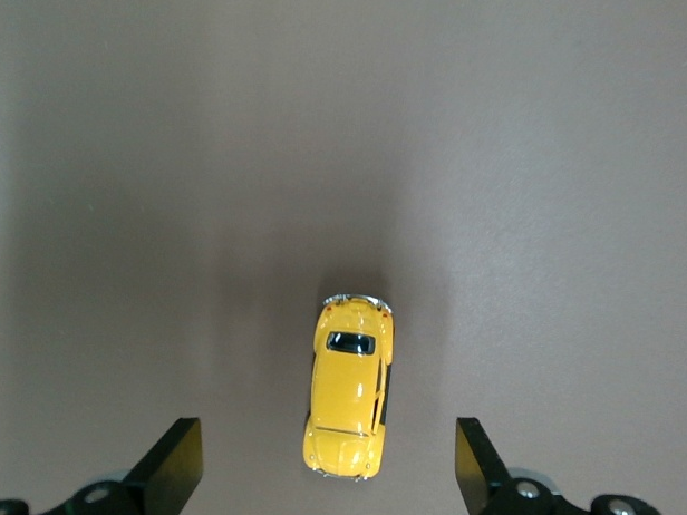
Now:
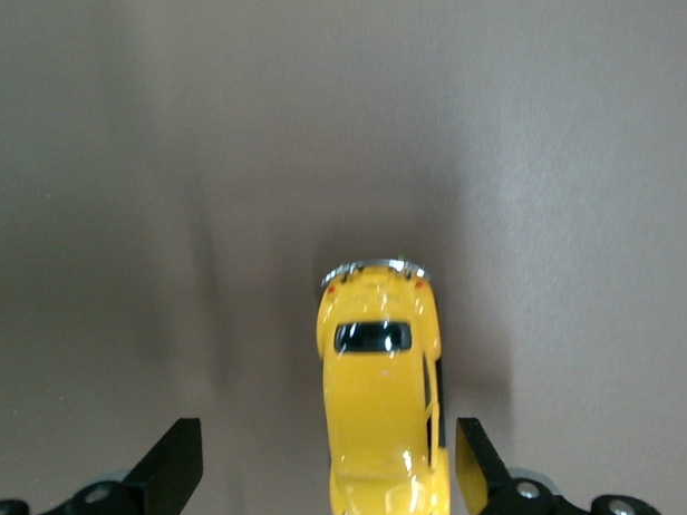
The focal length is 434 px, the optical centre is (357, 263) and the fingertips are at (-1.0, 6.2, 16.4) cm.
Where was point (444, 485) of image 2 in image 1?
[379, 446]
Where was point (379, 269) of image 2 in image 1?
[362, 300]
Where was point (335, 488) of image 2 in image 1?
[308, 438]
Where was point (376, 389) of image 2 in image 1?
[347, 377]
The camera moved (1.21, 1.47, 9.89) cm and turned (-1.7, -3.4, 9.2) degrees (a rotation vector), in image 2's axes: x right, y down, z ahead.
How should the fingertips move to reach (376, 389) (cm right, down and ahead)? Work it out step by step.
Same point in image 1: (347, 377)
Lens distortion: small
Without the rotation = (347, 377) rotated by (1.7, 3.4, -9.2) degrees = (390, 362)
Shift in y = 362 - 389 = -27 px
Pixels from centre = 362 - 263 = 99 px
Depth = (focal length * move down - pixels from centre * move ahead) / shift = (434 * 1.47 - 99 * 9.89) / (-27) = (637.98 - 979.11) / (-27) = -341.13 / (-27) = 12.6 cm
Right of the camera = (x - centre x) * depth / focal length = (376 - 357) * 12.6 / 434 = 0.6 cm
Down from the camera = (y - centre y) * depth / focal length = (389 - 263) * 12.6 / 434 = 3.7 cm
Offset = (right, down, depth) - fingertips = (0.6, 3.7, 12.6) - (-1.0, 6.2, 16.4) = (1.6, -2.5, -3.8) cm
If I closed now, would that point be between the fingertips? no
